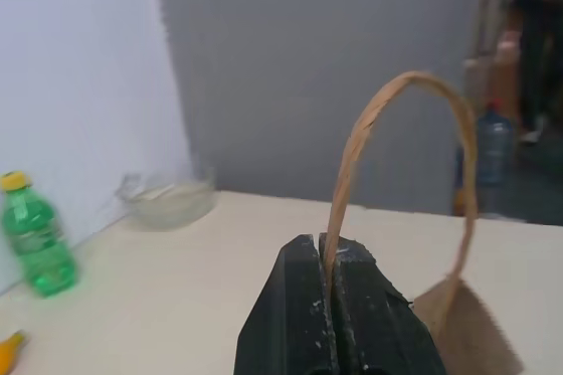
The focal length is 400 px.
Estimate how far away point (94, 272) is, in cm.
54.9
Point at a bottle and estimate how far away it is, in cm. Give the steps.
Position in the image: (29, 224)
Edge pixels: (7, 174), (61, 290)
Size in the image = √((61 − 7)² + (290 − 174)²) = 128 px
Real size ≈ 16.0 cm
Distance from the camera = focal length × real size ÷ size in the image = 400 × 16.0 ÷ 128 = 50.0 cm
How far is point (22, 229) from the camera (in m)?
0.467
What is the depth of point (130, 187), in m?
0.679
